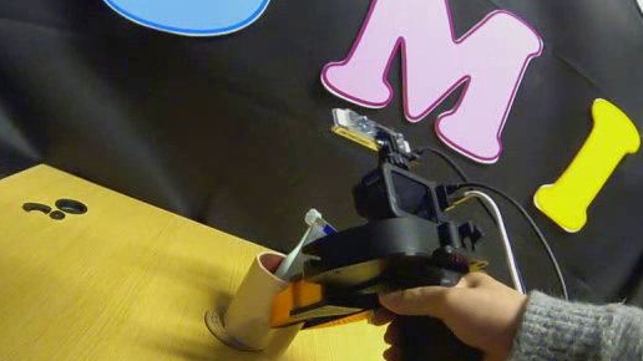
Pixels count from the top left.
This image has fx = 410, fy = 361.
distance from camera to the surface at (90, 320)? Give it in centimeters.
~31.0 cm

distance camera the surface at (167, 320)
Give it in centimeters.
~37.8 cm

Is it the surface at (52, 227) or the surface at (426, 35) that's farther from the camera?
The surface at (426, 35)

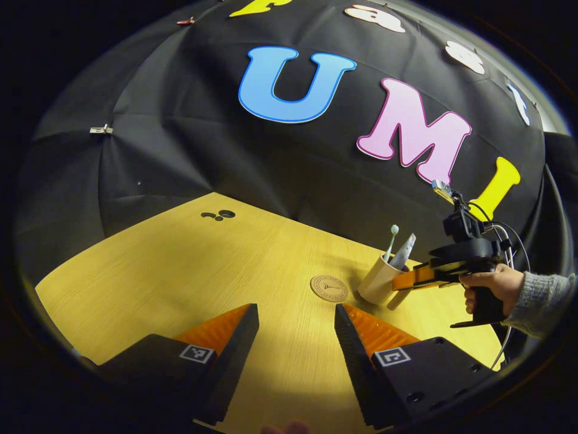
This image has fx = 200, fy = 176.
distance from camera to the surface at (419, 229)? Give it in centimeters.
~57.0 cm

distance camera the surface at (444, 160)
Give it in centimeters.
~44.3 cm

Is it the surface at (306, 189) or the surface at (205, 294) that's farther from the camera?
The surface at (306, 189)

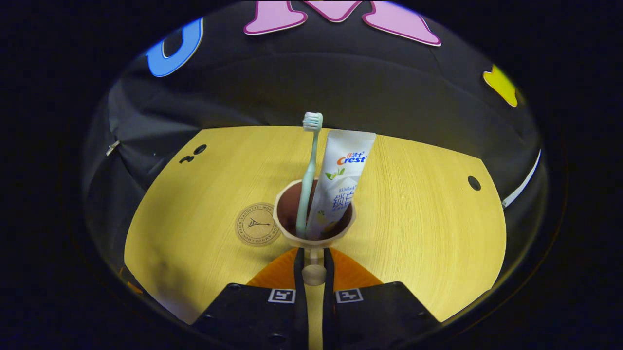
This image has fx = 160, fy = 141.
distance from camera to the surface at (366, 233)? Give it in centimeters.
~20.5 cm

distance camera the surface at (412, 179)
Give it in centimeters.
~25.6 cm

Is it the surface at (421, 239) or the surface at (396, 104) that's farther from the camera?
The surface at (396, 104)

